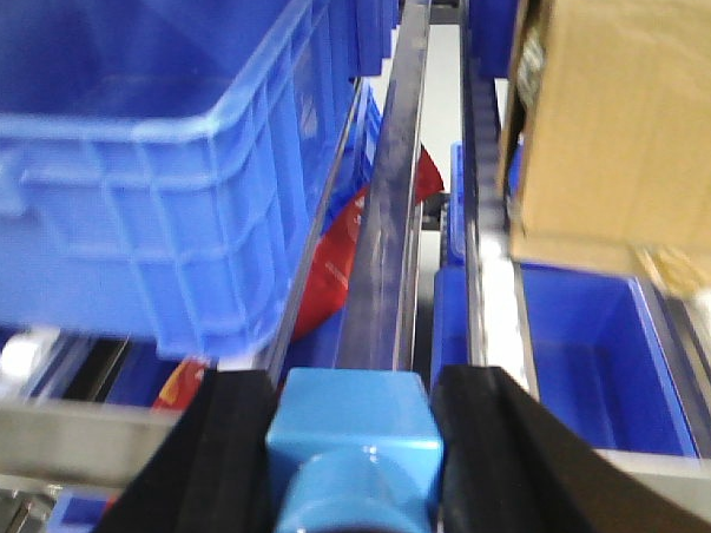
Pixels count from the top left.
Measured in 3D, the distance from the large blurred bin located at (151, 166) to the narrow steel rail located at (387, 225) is 8 in.
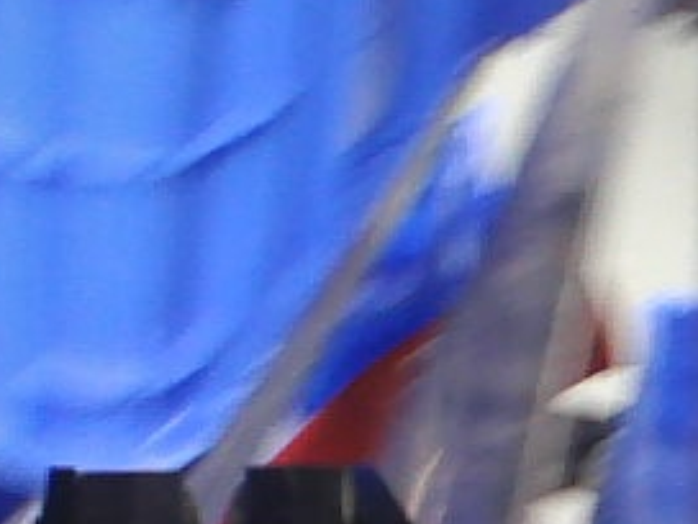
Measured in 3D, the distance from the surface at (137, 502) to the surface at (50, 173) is 7 in.
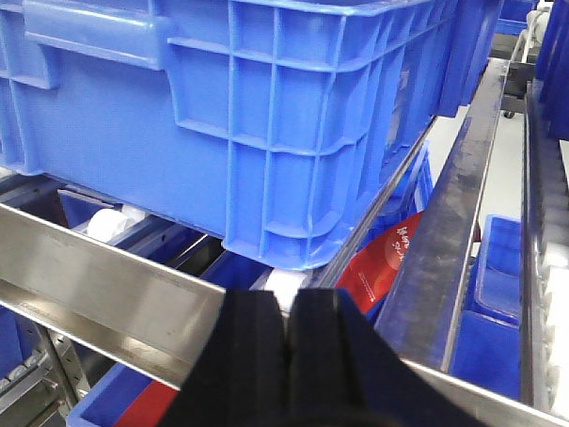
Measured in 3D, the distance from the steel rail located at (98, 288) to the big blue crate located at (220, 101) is 6 in.
